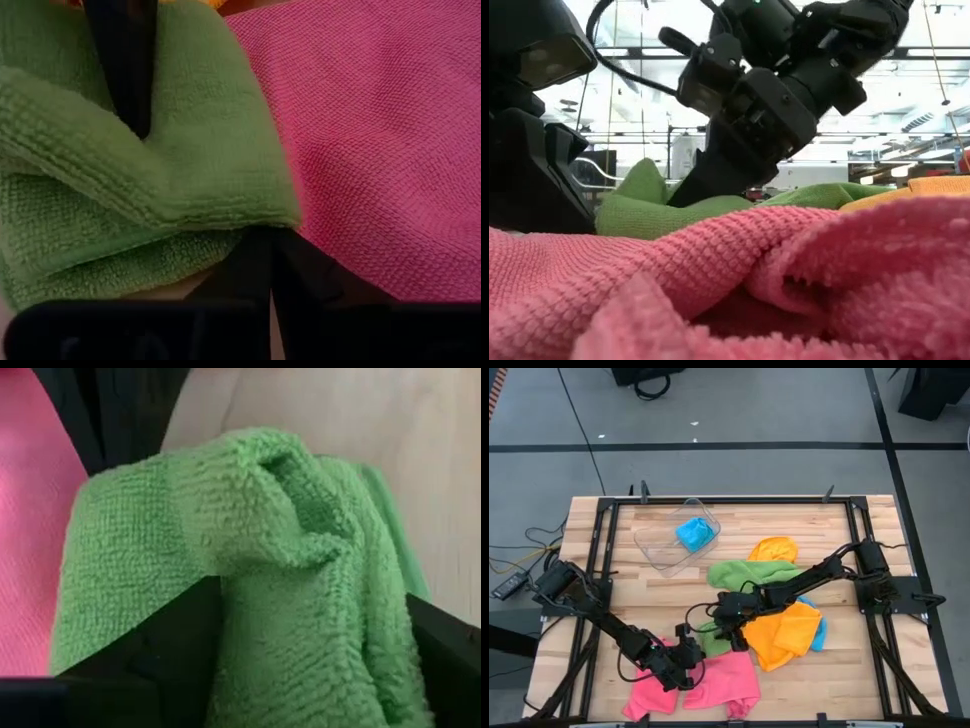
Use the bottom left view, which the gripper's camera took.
the green towel at (286, 582) offset from gripper (L/R) (centimeters): 0.4 left
estimated depth of the green towel at (286, 582) (centimeters): 8.9
